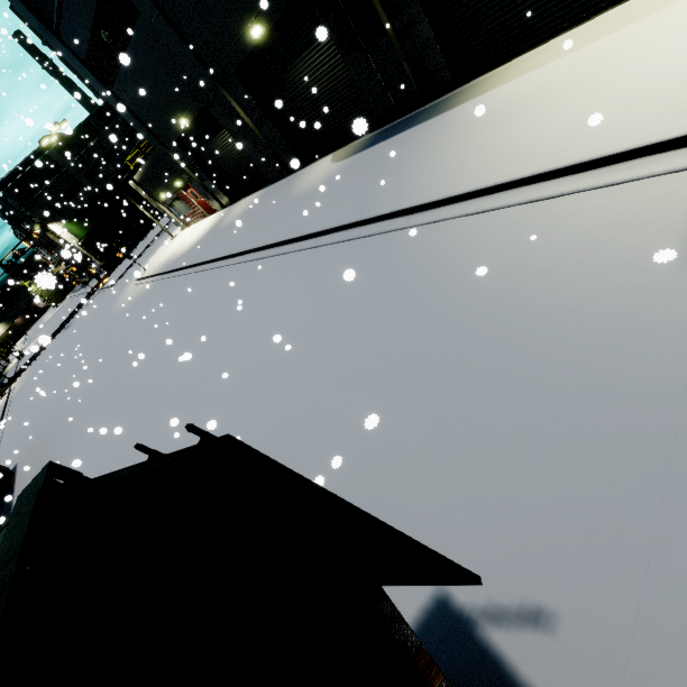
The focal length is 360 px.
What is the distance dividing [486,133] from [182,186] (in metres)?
22.4

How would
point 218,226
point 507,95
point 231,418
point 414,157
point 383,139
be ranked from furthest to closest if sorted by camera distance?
point 218,226, point 383,139, point 414,157, point 507,95, point 231,418

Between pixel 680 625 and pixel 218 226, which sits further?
pixel 218 226

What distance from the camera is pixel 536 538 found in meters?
3.35

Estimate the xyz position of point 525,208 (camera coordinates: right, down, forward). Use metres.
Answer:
(3.10, -2.29, 6.21)

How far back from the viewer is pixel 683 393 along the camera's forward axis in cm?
336

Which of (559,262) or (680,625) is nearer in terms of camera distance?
(680,625)

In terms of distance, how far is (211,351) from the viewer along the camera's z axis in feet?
36.0

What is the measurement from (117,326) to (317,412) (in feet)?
75.1

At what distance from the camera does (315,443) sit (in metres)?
5.85

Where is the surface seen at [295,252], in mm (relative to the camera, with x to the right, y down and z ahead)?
(-1566, -2945, 11658)

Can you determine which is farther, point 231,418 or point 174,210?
point 174,210

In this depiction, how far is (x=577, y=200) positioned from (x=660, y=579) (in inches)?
198

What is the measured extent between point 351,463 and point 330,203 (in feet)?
29.2

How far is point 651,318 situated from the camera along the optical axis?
3917 millimetres

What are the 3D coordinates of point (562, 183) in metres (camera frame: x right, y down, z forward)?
(3.53, -2.57, 5.90)

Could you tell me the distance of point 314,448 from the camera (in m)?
5.80

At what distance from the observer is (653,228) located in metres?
4.54

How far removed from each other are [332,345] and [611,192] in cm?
504

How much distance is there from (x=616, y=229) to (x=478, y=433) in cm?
333

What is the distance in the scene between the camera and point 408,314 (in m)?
6.40

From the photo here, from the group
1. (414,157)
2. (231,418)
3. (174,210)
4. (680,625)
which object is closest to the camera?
(680,625)

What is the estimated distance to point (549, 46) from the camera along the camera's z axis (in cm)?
873
